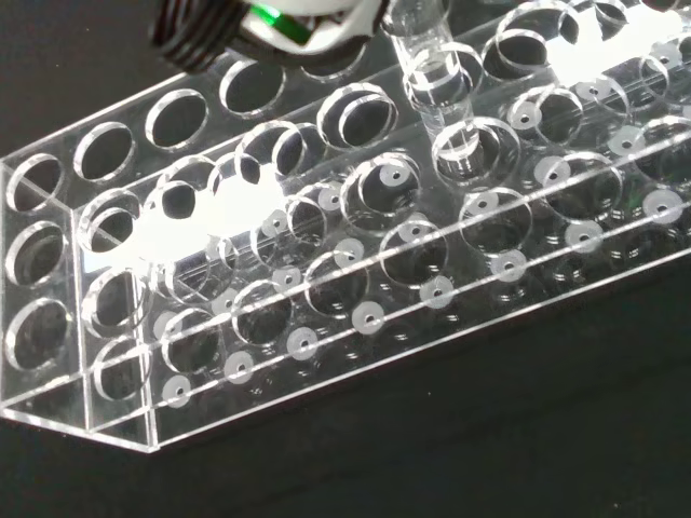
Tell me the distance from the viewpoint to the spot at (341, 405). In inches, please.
roughly 8.4 in
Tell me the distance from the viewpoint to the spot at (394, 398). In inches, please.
roughly 8.2 in
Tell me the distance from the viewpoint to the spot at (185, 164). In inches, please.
roughly 7.3 in
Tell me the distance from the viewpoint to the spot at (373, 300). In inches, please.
roughly 8.4 in
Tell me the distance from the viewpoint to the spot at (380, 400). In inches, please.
roughly 8.2 in
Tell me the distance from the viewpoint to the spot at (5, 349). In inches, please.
roughly 6.9 in
